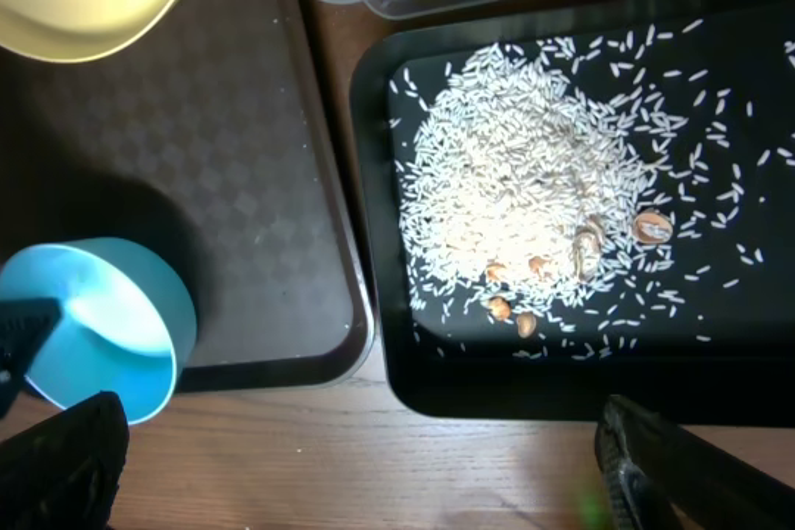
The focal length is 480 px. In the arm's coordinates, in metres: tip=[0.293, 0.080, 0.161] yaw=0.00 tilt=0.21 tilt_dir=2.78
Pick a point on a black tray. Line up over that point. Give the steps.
Black tray: at (744, 380)
Going straight down, the gripper lands at: (421, 219)
Error right in the image ≈ 0.168 m
Error up in the image ≈ -0.072 m
Image right, in the arm's axes = (cos(yaw), sin(yaw)) = (cos(0.00), sin(0.00)) = (1.000, 0.000)
Image up, in the arm's axes = (-sin(yaw), cos(yaw)) = (0.000, 1.000)
Move = error right * image right + error up * image up = 0.168 * (1.000, 0.000) + (-0.072) * (0.000, 1.000) = (0.168, -0.072) m
Target = tip + move = (0.293, 0.080) + (0.168, -0.072) = (0.461, 0.008) m
Length of the move = sqrt(0.168^2 + (-0.072)^2) = 0.183 m
Lined up to begin with (within 0.02 m)? 0.183 >= 0.02, so no
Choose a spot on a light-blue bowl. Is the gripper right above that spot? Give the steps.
Light-blue bowl: at (121, 340)
Going straight down, the gripper lands at: (421, 219)
Error right in the image ≈ -0.194 m
Error up in the image ≈ -0.095 m
Image right, in the arm's axes = (cos(yaw), sin(yaw)) = (cos(0.00), sin(0.00)) = (1.000, 0.000)
Image up, in the arm's axes = (-sin(yaw), cos(yaw)) = (0.000, 1.000)
Move = error right * image right + error up * image up = -0.194 * (1.000, 0.000) + (-0.095) * (0.000, 1.000) = (-0.194, -0.095) m
Target = tip + move = (0.293, 0.080) + (-0.194, -0.095) = (0.099, -0.015) m
Length of the move = sqrt((-0.194)^2 + (-0.095)^2) = 0.216 m
Lined up (within 0.02 m)? 0.216 >= 0.02, so no
